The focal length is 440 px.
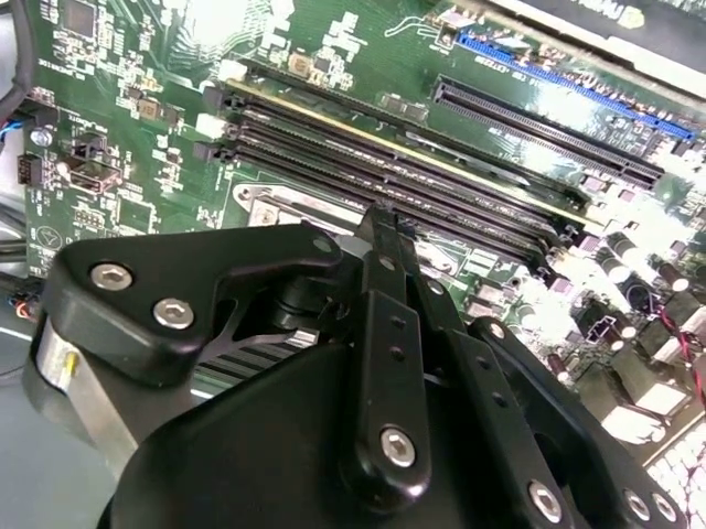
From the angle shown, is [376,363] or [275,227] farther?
[275,227]

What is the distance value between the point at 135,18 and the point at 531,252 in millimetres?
178

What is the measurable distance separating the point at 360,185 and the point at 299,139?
30mm

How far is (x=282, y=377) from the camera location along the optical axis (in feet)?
0.244

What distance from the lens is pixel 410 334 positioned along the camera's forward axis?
8.9cm

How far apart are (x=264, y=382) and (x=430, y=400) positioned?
34 mm

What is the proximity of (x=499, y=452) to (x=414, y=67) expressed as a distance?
0.133m

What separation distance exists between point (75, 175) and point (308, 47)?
0.106m

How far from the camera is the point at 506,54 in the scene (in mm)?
150

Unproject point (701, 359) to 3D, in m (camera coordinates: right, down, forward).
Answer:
(0.151, 0.042, 0.187)

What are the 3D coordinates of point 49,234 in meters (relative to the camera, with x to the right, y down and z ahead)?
(-0.144, -0.013, 0.207)

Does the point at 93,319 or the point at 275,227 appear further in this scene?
the point at 275,227

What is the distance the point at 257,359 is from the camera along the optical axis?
0.744ft

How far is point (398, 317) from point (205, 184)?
0.416ft

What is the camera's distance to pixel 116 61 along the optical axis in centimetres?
16.5

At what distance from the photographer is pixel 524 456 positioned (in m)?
0.071

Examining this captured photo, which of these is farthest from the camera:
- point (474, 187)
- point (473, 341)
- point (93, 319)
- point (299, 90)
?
point (474, 187)

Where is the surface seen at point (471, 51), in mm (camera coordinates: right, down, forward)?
(42, -74, 153)

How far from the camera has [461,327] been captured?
0.110 metres

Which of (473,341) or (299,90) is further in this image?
(299,90)

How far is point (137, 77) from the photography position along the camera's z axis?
16.7 cm

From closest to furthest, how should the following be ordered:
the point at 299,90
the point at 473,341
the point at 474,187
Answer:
1. the point at 473,341
2. the point at 299,90
3. the point at 474,187

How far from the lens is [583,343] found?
21.0 centimetres
